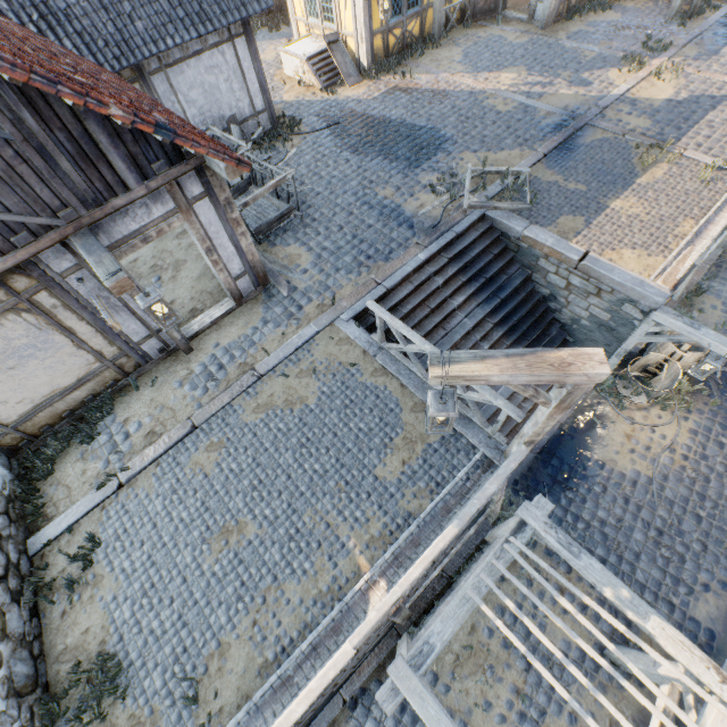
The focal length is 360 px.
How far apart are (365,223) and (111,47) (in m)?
6.26

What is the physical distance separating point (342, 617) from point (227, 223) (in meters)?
6.49

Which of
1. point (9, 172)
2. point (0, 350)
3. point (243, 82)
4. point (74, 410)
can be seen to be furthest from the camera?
point (243, 82)

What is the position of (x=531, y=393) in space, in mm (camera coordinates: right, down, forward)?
(1677, 301, 3639)

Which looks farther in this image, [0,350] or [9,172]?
[0,350]

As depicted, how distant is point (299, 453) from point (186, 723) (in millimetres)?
3498

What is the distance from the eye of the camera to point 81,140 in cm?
433

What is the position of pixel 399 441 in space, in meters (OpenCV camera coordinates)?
(0.59, 1.29, 6.02)

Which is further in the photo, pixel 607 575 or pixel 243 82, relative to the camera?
pixel 243 82

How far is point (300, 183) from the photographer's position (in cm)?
999

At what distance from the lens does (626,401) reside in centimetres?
934

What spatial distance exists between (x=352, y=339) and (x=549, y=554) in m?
6.25

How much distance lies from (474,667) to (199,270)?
1015 centimetres

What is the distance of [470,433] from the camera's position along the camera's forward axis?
5945 mm

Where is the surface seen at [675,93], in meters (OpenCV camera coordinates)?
(8.97, -7.76, 10.46)

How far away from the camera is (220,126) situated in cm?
1044

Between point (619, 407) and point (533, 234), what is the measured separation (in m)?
4.92

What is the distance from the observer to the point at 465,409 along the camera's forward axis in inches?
235

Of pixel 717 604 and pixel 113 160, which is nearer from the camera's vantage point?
pixel 113 160

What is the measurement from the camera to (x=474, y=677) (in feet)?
22.6

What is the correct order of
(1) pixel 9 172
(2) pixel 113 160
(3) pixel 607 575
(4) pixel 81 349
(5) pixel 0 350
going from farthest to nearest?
(4) pixel 81 349 > (5) pixel 0 350 > (3) pixel 607 575 > (2) pixel 113 160 > (1) pixel 9 172

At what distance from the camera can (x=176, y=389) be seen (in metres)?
6.96

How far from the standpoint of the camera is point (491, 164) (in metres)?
9.60
